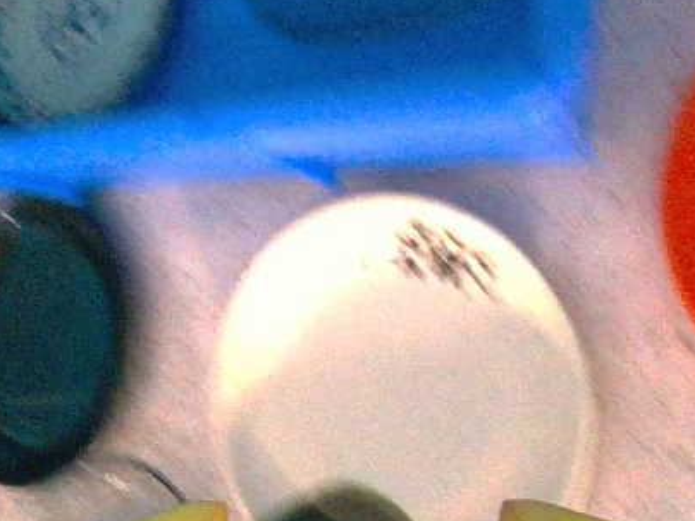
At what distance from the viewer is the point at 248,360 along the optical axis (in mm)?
288

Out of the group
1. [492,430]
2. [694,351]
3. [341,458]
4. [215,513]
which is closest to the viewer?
[215,513]

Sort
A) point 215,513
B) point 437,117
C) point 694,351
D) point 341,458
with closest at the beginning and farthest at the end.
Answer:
point 215,513
point 437,117
point 694,351
point 341,458

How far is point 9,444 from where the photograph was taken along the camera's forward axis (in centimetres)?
35.0

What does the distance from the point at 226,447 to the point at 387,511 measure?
7.6 cm

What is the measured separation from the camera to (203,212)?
12.59 inches

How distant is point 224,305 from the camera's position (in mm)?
308

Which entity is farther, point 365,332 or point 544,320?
point 365,332

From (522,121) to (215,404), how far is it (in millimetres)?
184

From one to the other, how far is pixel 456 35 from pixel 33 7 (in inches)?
9.74

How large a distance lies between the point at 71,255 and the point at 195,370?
9.4 cm

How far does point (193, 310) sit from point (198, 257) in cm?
2.5

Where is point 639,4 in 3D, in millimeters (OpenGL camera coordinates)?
(102, 90, -237)

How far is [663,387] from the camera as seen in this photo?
0.716ft

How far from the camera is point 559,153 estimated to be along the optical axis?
23.6 centimetres

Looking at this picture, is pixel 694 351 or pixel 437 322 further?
pixel 437 322

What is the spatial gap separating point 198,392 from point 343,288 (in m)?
0.09

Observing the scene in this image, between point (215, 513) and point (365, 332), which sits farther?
point (365, 332)

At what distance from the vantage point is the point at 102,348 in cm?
33.5

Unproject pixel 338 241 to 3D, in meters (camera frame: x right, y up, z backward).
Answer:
(-0.004, 0.008, -0.276)

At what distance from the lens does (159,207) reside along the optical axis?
33.4cm

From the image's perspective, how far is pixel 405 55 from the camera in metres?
0.27

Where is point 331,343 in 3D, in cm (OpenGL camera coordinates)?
(-0.7, -3.4, -27.9)
